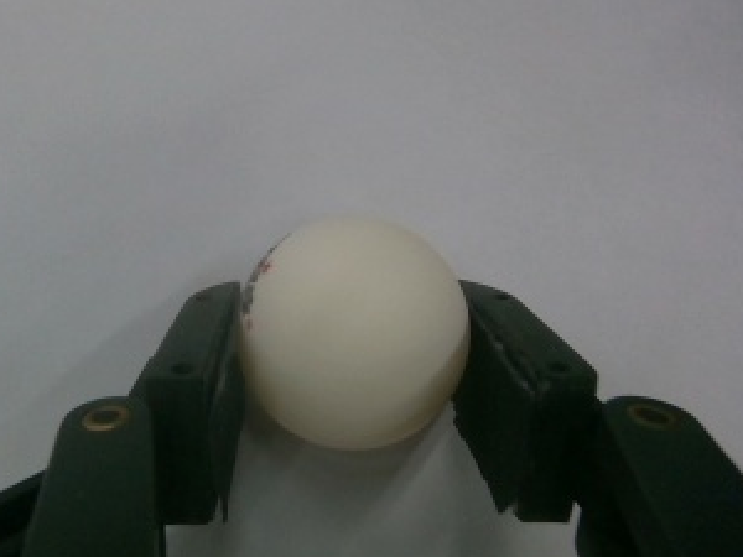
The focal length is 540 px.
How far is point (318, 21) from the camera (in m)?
0.168
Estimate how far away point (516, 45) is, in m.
0.170
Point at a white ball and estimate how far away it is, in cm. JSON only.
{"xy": [355, 315], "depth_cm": 6.8}
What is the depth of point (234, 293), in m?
0.096
